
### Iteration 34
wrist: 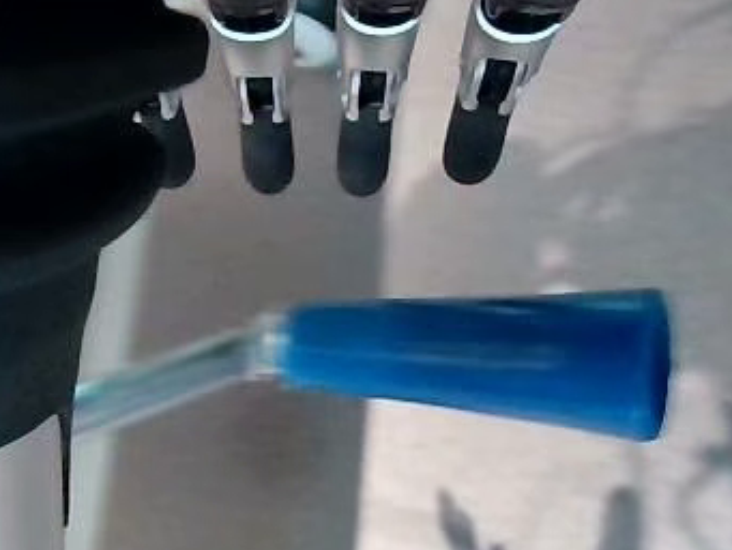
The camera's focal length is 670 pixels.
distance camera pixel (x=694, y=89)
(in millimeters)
462 millimetres


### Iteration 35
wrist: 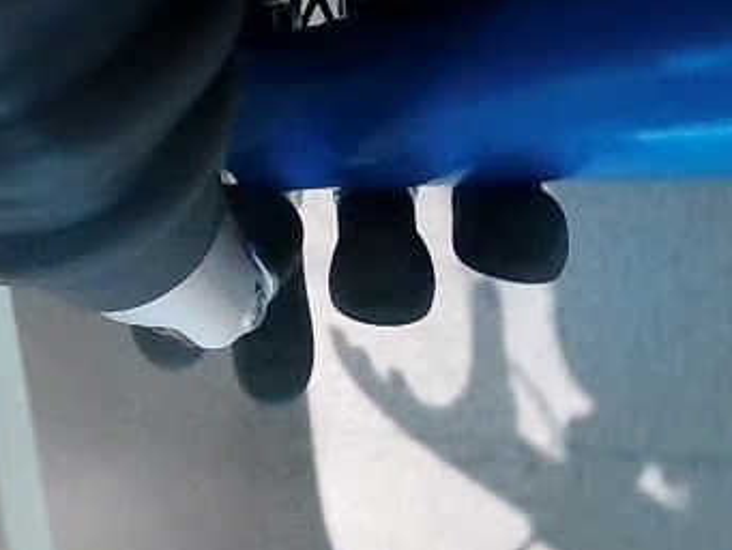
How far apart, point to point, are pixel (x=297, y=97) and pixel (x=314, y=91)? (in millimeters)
3 millimetres

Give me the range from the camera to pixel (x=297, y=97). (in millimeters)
121 millimetres

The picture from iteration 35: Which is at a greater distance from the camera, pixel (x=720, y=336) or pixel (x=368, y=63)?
pixel (x=720, y=336)

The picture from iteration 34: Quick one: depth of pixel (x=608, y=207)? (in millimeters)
471 millimetres

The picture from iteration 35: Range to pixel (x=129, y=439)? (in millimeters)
573 millimetres

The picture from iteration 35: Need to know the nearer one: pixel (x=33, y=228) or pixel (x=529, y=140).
pixel (x=33, y=228)

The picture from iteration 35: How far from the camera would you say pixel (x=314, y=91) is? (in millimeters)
120 millimetres

